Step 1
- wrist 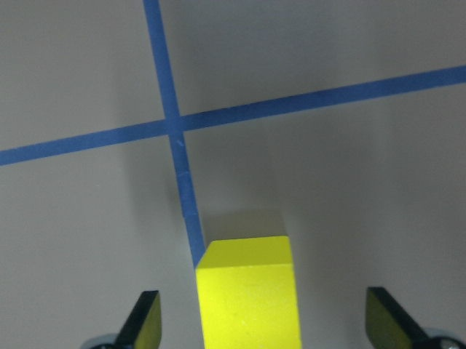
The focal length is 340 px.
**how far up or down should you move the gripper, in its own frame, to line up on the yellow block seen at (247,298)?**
Down: 0.3 centimeters

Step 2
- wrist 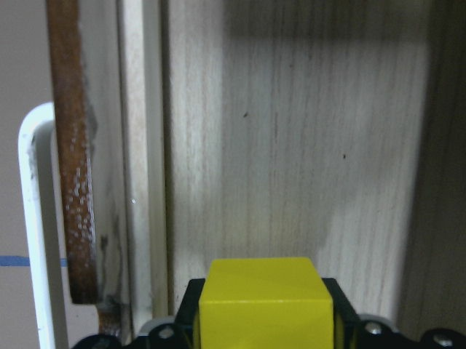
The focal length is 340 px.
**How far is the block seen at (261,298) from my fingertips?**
3.1 centimeters

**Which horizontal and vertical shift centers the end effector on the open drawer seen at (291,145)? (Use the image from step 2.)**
Right: 1.6 centimeters and up: 7.1 centimeters

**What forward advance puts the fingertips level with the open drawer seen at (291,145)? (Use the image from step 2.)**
2.1 centimeters

